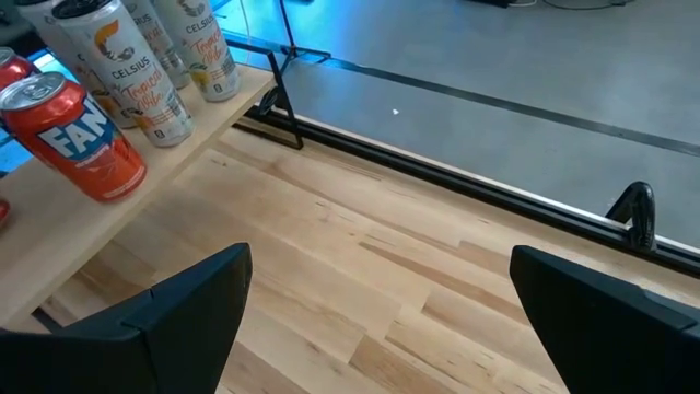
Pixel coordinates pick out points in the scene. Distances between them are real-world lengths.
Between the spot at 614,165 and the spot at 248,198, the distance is 1.7 m.
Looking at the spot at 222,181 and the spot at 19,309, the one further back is the spot at 222,181.
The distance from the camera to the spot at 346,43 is 2.5 m.
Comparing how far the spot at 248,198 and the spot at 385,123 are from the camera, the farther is the spot at 385,123.
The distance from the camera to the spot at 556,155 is 1.6 m.
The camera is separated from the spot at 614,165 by 1.6 m.
